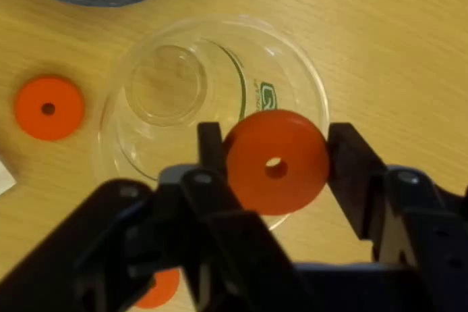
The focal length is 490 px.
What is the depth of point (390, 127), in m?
0.333
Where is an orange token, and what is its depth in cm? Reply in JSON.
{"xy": [276, 172], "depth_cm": 16.7}
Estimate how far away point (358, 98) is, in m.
0.324
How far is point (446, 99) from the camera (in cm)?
33.9
